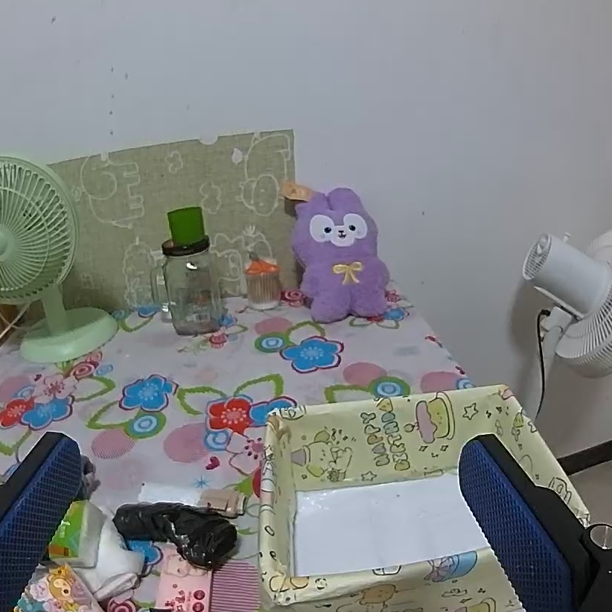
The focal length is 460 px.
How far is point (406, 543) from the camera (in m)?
0.30
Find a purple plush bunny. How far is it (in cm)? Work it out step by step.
Location: (342, 255)
Endpoints: (294, 256), (377, 245)
Span in pixels = sqrt((377 - 294)^2 + (256 - 245)^2) = 84 px
Real span: about 13.0 cm
Distance = focal length * real span / span in pixels = 460 * 13.0 / 84 = 71.2 cm
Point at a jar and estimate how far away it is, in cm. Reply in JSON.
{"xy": [191, 288], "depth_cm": 66.3}
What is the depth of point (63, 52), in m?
0.63
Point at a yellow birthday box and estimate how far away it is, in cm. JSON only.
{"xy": [348, 453], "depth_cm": 34.6}
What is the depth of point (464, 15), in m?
0.64
